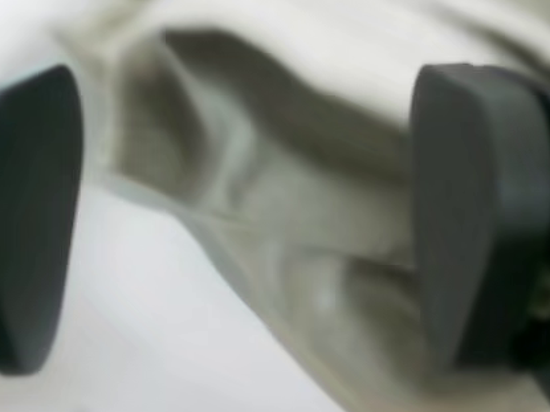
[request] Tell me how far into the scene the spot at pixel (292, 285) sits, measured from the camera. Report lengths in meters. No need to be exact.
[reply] 0.21 m
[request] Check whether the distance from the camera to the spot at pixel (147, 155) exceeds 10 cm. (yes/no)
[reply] Yes
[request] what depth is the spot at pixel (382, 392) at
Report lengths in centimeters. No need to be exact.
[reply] 21 cm
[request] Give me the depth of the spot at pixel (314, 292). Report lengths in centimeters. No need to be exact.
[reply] 21 cm
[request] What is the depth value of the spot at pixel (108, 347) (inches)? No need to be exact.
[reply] 8 in
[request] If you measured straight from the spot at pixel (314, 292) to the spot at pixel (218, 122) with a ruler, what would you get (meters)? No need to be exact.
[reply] 0.06 m
